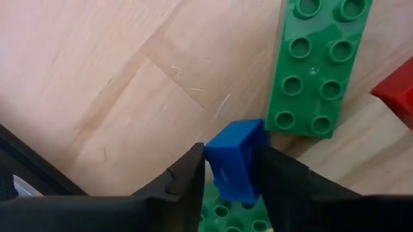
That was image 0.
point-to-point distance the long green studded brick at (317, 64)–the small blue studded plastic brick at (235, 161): 5.5 centimeters
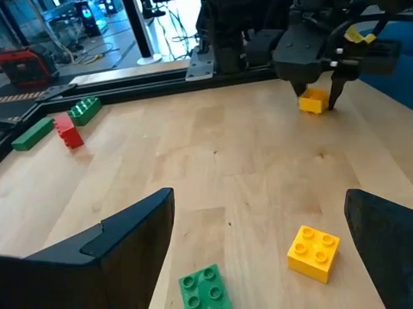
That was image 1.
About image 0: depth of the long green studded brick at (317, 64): 8.9 centimeters
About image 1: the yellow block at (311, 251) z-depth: 20.5 centimeters
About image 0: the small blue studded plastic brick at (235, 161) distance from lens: 9.4 centimeters
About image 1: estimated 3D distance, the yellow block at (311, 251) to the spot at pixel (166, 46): 360.9 centimeters
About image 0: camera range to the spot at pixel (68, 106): 14.1 centimeters
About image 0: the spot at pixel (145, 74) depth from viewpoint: 12.5 centimeters
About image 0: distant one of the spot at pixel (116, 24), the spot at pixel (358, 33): The spot at pixel (116, 24)
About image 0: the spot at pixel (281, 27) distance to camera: 9.4 centimeters
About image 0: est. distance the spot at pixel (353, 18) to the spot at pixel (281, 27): 2.7 centimeters
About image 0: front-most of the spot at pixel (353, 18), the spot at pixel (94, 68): The spot at pixel (353, 18)
